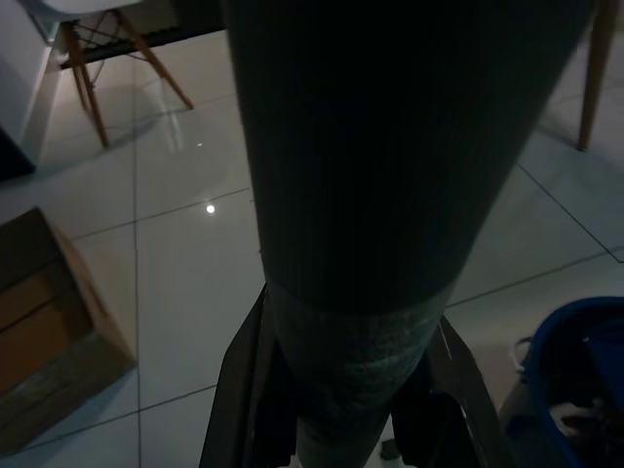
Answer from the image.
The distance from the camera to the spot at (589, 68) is 0.887 m.
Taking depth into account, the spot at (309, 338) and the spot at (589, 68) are 1.120 m apart.
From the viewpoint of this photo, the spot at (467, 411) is 0.061 m away.
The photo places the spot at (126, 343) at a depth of 0.864 m.
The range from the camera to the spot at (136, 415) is 0.782 m.
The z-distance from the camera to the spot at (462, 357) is 0.071 m.
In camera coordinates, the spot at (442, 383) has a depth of 0.065 m.
